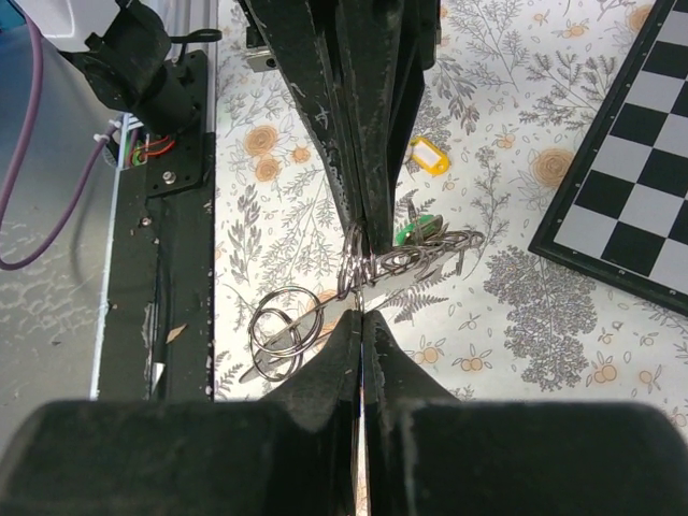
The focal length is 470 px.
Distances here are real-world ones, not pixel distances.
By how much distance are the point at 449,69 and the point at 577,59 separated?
4.80 inches

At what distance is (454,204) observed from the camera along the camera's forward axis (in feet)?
1.369

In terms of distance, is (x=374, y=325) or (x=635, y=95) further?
(x=635, y=95)

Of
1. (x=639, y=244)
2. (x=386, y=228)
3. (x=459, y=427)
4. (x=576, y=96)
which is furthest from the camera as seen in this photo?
(x=576, y=96)

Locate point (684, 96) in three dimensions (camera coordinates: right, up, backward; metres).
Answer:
(0.281, 0.134, -0.368)

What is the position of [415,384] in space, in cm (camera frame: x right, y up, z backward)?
(1.3, -2.4, -8.6)

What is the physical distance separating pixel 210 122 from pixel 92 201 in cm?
16.5

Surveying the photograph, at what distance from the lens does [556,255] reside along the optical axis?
352mm

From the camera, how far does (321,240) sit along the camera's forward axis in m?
0.445

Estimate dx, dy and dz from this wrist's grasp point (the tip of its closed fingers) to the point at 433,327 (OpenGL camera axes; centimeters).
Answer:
(6.8, -3.8, -23.4)

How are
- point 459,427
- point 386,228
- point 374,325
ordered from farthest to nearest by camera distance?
1. point 386,228
2. point 374,325
3. point 459,427

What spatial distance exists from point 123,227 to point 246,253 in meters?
0.160

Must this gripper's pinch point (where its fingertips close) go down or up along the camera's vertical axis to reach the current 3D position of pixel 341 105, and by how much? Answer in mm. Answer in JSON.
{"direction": "up", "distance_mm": 67}

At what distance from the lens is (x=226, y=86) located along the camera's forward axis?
562 mm

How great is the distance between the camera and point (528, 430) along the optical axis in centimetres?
3.1

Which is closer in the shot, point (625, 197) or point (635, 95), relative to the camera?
point (625, 197)

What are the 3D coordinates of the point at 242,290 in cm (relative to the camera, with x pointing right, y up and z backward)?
(-9.7, -3.2, -45.0)

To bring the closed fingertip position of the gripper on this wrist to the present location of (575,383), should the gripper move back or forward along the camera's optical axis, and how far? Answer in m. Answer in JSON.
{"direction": "forward", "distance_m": 0.186}

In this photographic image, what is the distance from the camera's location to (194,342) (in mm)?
444

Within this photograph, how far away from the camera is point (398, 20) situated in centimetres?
13.2

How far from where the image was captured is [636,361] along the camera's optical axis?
0.328m

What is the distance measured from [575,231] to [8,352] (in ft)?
1.880

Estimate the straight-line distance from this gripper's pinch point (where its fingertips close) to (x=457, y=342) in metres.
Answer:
0.244

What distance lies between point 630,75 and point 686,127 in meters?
0.067

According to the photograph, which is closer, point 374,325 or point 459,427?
point 459,427

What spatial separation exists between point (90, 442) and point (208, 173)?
512 mm

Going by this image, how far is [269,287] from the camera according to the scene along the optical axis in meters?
0.443
